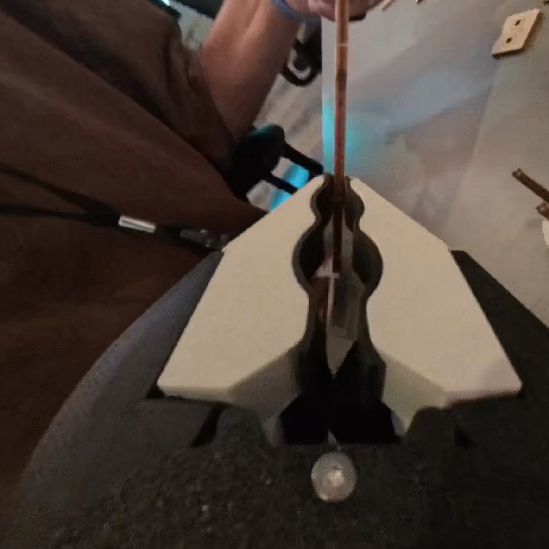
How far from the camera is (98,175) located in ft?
0.949

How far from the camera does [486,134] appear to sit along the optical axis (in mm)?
198

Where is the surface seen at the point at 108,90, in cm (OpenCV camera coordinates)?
(-12.7, -14.9, 30.3)

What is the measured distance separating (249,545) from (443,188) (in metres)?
0.220

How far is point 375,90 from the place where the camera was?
0.334 metres

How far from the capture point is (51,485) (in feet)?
0.211

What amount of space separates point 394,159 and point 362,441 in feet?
0.642

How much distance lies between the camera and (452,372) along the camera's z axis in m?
0.065

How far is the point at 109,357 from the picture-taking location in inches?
3.14

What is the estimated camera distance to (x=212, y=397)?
70 millimetres

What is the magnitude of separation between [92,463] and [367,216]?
0.080 m

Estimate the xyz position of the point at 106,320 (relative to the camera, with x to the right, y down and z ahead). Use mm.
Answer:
(-105, 25, 279)

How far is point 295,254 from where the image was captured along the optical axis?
95 mm

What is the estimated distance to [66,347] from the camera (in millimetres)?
263

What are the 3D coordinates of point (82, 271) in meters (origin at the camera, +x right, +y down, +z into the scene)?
(-0.123, -0.007, 0.279)
